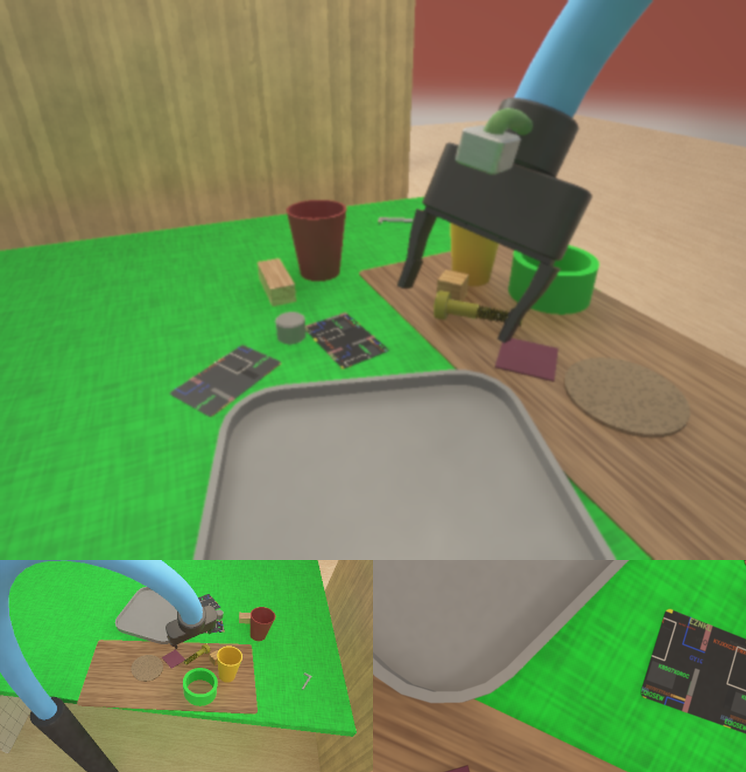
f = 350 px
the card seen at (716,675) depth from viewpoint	20.9 centimetres
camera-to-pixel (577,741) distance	19.3 centimetres
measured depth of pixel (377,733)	17.5 centimetres
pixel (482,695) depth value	17.0 centimetres
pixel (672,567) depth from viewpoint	21.1 centimetres
